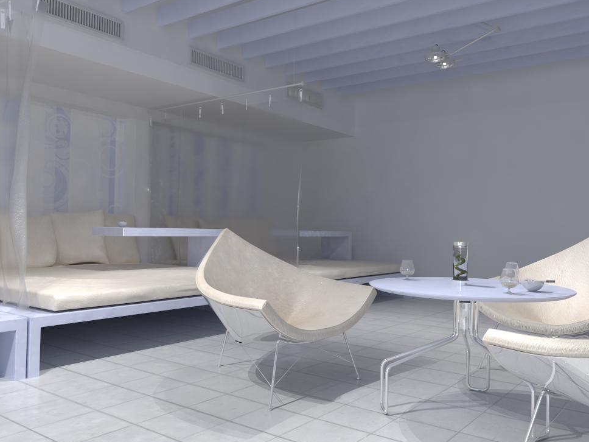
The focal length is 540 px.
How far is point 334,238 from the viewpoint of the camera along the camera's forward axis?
6.72m

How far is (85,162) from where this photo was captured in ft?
17.5

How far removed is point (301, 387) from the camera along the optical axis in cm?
260

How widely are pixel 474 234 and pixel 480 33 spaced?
7.75ft

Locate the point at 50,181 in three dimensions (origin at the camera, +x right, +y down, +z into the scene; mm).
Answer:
(-2280, -367, 5060)

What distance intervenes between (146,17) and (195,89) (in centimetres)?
73

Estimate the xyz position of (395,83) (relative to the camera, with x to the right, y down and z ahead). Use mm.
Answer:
(1177, -1603, 6287)

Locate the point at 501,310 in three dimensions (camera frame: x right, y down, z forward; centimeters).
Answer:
(114, 50, 297)

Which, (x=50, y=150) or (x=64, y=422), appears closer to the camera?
(x=64, y=422)

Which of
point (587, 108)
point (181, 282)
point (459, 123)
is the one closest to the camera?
point (181, 282)

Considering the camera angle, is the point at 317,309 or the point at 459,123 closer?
the point at 317,309

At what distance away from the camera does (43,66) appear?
4242mm

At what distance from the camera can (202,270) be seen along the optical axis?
259 centimetres

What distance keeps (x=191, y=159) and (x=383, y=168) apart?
2672 millimetres

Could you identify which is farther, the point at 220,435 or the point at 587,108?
the point at 587,108

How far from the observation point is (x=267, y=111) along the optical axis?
468 cm

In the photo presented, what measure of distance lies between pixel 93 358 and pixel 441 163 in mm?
4622

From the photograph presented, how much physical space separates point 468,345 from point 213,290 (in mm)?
1207

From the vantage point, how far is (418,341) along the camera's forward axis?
375cm

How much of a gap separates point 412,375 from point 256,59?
12.5ft

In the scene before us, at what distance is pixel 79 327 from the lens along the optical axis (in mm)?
4040

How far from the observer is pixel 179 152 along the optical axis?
536 cm

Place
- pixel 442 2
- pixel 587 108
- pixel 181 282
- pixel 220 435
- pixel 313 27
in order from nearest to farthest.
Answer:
1. pixel 220 435
2. pixel 181 282
3. pixel 442 2
4. pixel 313 27
5. pixel 587 108
